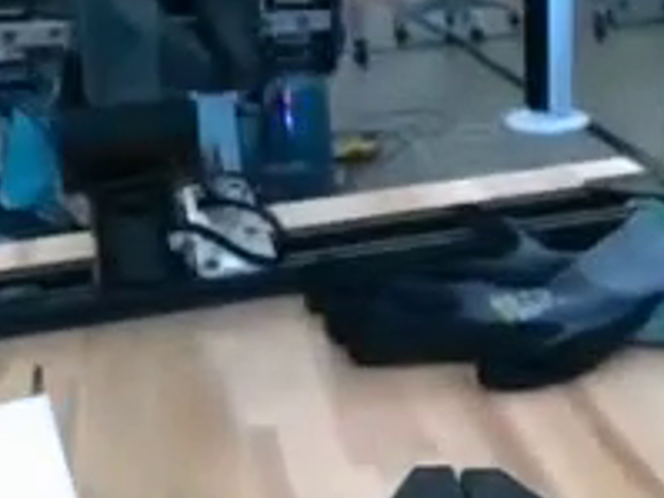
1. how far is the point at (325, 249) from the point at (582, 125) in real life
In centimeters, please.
295.0
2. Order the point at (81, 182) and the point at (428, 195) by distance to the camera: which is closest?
point at (81, 182)
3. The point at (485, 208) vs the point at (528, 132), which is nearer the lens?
point at (485, 208)
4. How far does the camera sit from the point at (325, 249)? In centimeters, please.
74.9
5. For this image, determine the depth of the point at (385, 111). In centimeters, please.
394.1
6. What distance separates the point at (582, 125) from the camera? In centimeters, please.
355.6
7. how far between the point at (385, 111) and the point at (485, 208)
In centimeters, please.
320.3
